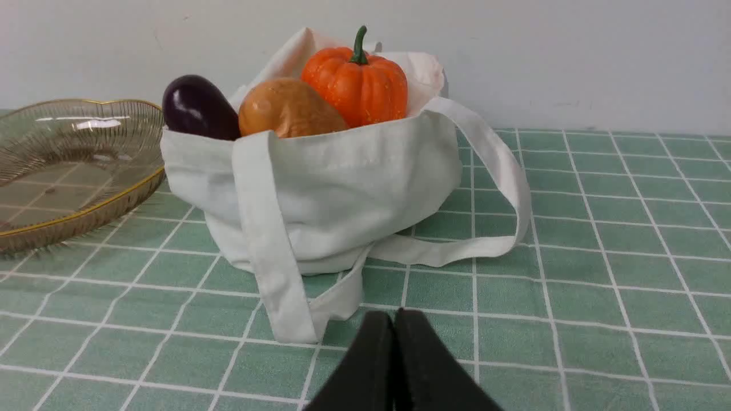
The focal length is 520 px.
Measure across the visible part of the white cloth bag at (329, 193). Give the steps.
Actual span: about 20.0 cm
Edge pixels: (218, 246), (484, 121)
Span in pixels = sqrt((484 - 218)^2 + (246 - 121)^2) = 294 px
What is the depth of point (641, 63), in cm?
52.7
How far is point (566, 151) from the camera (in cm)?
52.7
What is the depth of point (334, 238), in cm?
33.3
